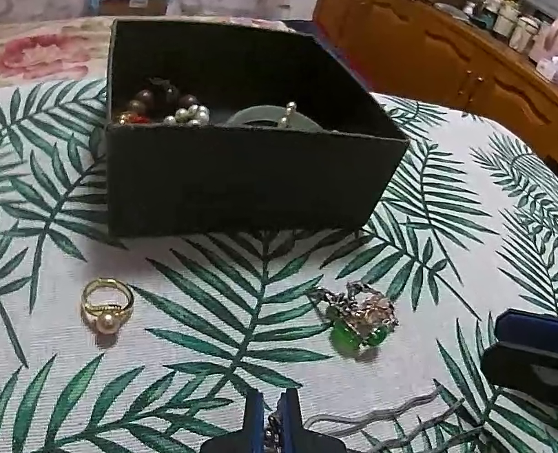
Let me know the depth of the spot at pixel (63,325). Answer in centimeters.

The estimated depth of the spot at pixel (63,325) from the camera is 13.7 centimeters.

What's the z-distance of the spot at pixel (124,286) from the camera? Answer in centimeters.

The range from the camera to the spot at pixel (124,286) is 15.6 centimeters.

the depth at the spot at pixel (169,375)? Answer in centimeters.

In this image, the depth of the spot at pixel (169,375) is roughly 13.5 centimeters.

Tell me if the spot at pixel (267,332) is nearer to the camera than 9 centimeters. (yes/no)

no

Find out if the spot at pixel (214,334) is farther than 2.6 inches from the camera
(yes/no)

yes

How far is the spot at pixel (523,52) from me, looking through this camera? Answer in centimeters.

Measured from the camera, the spot at pixel (523,52) is 140.1 centimeters away.

